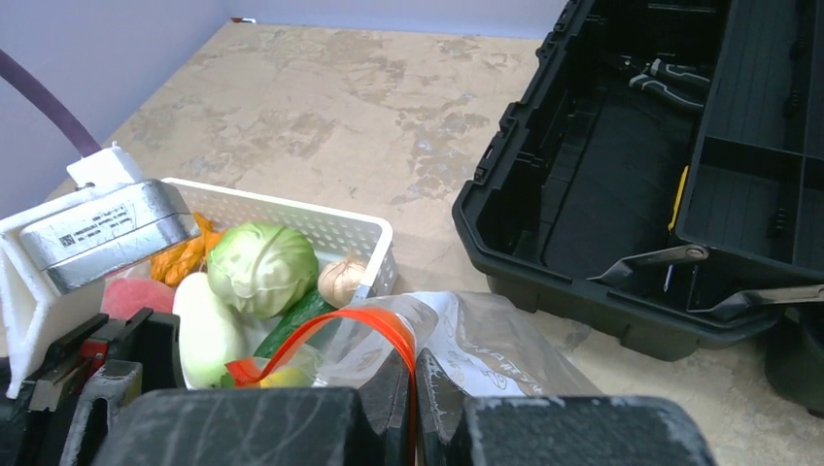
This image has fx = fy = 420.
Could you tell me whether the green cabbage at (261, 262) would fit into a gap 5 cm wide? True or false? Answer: false
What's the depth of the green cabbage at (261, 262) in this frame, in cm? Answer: 36.6
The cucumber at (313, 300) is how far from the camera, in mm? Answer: 395
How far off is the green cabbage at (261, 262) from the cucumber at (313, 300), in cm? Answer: 6.0
